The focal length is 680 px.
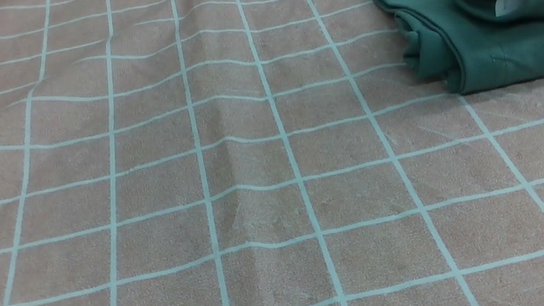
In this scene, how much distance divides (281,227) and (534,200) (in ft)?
0.36

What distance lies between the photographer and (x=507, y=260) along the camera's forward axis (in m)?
0.28

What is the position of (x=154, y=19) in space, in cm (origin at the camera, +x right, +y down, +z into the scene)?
(-8.3, -9.4, 48.8)

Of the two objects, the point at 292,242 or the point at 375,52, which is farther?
the point at 375,52

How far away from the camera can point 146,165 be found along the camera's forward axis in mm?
360

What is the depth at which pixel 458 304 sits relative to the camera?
26.2 centimetres

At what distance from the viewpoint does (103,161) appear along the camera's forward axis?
0.37 m

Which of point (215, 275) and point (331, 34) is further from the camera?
point (331, 34)

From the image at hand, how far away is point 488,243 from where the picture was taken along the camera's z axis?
11.18 inches

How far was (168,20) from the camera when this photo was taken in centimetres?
48.3

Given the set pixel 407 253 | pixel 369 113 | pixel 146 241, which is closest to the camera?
pixel 407 253

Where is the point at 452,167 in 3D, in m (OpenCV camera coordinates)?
(0.085, 0.007, 0.325)

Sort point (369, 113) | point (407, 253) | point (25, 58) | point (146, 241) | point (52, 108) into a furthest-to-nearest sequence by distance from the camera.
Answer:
1. point (25, 58)
2. point (52, 108)
3. point (369, 113)
4. point (146, 241)
5. point (407, 253)

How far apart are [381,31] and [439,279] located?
202 millimetres

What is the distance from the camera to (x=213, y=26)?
1.509 ft

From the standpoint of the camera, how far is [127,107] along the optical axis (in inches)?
16.11

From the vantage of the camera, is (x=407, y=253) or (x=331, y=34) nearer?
(x=407, y=253)

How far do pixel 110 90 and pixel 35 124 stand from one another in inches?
2.03

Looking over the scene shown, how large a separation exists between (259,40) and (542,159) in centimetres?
19.9

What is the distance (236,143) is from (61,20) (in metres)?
0.23

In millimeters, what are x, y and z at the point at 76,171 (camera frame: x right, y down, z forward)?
(-105, 10, 365)

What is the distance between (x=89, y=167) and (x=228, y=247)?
0.11 metres

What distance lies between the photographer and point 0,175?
0.37m
